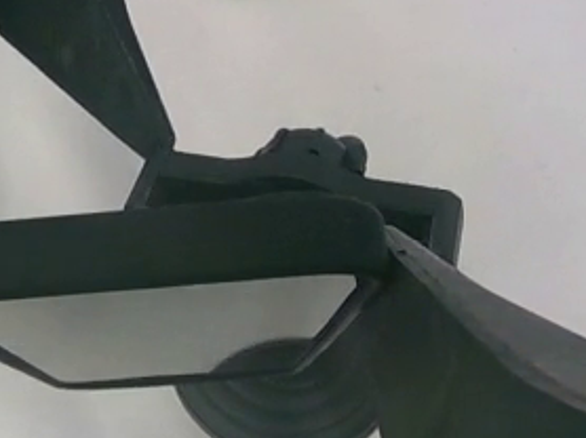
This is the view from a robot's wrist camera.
Operator: Pixel 87,413 closer than 200 millimetres to the lens? (yes/no)
Robot: No
Operator: What depth does the camera see pixel 283,156 at? A rough figure will do.
Robot: The distance from the camera to pixel 283,156 is 200 millimetres.
Operator: which one is more distant pixel 272,97 or pixel 222,413
Robot: Between pixel 272,97 and pixel 222,413, the greater distance from the camera belongs to pixel 272,97.
Operator: How much distance lies between pixel 222,413 and pixel 87,413, point to point? A rough figure will do.
Robot: The estimated distance from pixel 87,413 to pixel 222,413 is 63 millimetres.
Operator: How far back from the lens is pixel 55,283? A rough figure will do.
Robot: Looking through the camera, pixel 55,283 is about 113 millimetres away.
Operator: Pixel 283,156 and pixel 13,211: distance? A rough figure will do.
Robot: distance from pixel 283,156 to pixel 13,211 is roughly 257 millimetres
Operator: I want to know how far pixel 13,211 is from the camera. A rough figure will do.
Robot: The distance between the lens and pixel 13,211 is 413 millimetres.
Operator: Quick check: how far is pixel 55,283 from pixel 464,89? A rough figure will do.
Robot: The actual distance between pixel 55,283 and pixel 464,89 is close to 381 millimetres.
